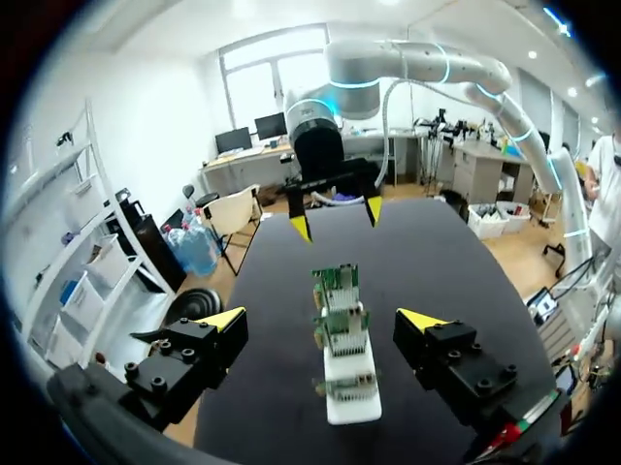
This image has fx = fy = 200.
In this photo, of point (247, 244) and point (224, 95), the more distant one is point (224, 95).
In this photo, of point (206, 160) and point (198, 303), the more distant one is point (206, 160).
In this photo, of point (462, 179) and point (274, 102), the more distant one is point (274, 102).
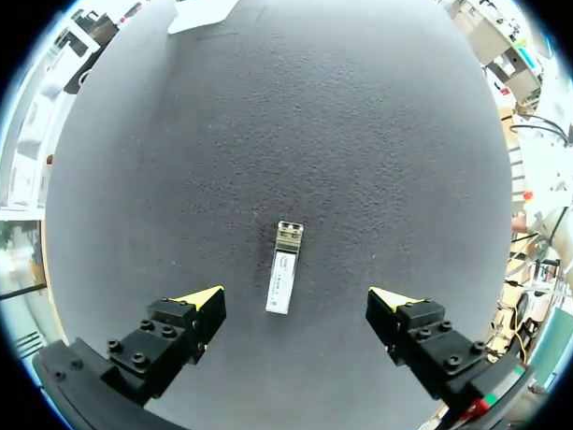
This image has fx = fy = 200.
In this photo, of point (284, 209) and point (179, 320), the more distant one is point (284, 209).
